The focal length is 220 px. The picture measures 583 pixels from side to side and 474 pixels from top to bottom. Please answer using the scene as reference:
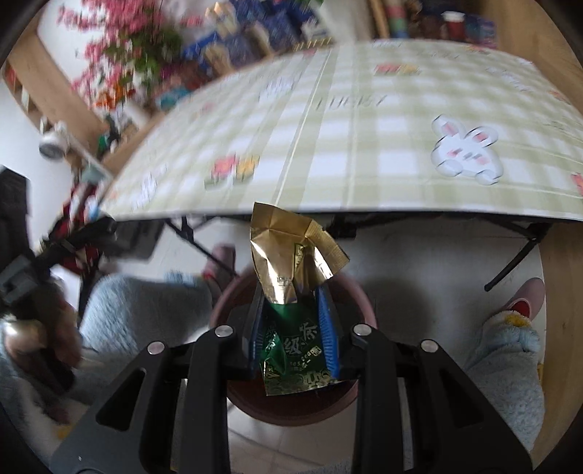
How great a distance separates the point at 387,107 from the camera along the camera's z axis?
0.222 m

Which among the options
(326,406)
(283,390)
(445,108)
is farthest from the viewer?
(326,406)

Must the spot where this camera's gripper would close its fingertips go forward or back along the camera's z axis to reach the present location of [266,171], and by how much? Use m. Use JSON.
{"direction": "forward", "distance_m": 0.103}

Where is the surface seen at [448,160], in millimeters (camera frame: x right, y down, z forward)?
(140, -65, 158)

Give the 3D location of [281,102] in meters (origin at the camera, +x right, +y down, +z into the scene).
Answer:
(-0.017, -0.210, 0.316)

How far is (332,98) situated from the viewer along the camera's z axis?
0.271 metres

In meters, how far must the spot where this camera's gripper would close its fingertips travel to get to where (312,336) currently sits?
0.032

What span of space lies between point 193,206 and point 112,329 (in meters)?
0.221

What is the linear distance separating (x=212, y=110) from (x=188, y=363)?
0.504 metres

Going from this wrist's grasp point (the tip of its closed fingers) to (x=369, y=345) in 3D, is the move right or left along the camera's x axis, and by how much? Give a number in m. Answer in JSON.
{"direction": "right", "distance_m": 0.025}

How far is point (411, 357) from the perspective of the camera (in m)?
0.064

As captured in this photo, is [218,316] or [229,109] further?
[229,109]

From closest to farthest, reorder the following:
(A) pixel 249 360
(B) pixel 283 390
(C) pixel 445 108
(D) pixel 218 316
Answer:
(A) pixel 249 360, (B) pixel 283 390, (C) pixel 445 108, (D) pixel 218 316

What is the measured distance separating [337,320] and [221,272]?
723 millimetres

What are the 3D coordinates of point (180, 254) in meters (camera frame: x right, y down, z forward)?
(-0.531, 0.097, 0.973)

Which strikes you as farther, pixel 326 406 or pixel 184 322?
pixel 184 322

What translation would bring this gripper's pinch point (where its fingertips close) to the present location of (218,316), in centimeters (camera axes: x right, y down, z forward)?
(-12.3, 10.1, 21.2)

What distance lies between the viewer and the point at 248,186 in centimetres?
23.0

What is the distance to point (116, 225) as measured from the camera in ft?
2.823

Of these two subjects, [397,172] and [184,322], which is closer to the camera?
[397,172]

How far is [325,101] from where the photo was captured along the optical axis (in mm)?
271

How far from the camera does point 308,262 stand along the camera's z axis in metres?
0.107

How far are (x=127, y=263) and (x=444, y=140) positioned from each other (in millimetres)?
1565

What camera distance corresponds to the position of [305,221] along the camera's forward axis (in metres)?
0.110

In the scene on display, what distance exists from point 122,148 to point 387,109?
4.918ft

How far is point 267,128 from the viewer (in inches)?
11.14

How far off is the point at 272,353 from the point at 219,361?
41mm
